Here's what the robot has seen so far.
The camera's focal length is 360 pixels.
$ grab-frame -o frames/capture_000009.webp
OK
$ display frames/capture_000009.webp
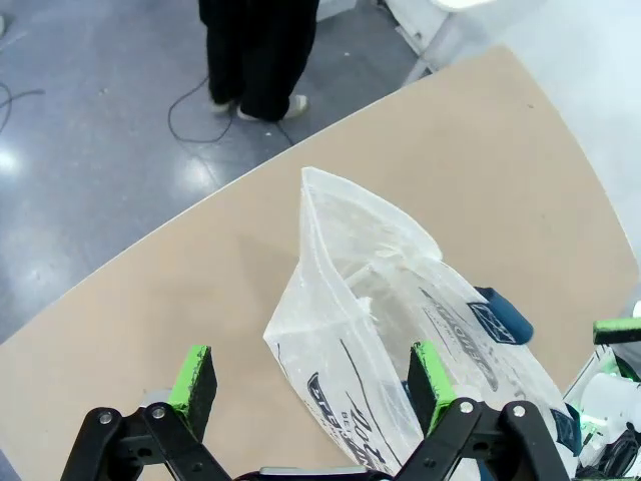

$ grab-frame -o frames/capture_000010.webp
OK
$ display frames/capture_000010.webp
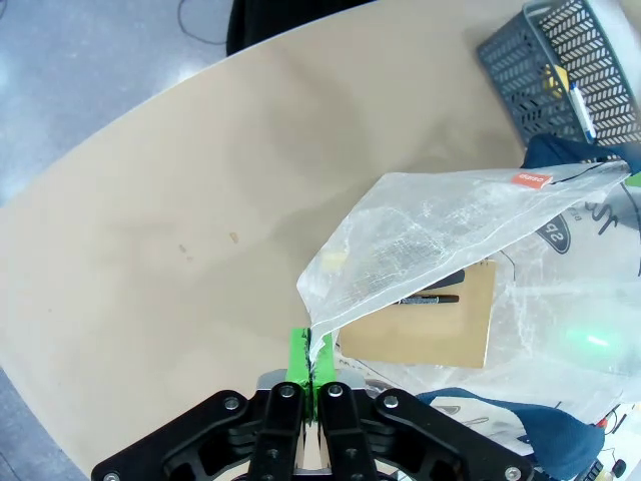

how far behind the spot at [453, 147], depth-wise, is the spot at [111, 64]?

roughly 24.1 inches

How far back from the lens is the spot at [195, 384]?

roughly 15.3 inches

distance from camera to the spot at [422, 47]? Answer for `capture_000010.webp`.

roughly 16.2 inches

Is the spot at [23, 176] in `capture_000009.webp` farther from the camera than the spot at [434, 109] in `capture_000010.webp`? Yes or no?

yes

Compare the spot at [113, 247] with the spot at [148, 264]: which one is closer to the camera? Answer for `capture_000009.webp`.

the spot at [148, 264]

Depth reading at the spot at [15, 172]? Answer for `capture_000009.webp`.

roughly 45.6 inches

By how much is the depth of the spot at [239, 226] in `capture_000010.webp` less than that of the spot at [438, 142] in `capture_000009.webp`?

4.6 inches

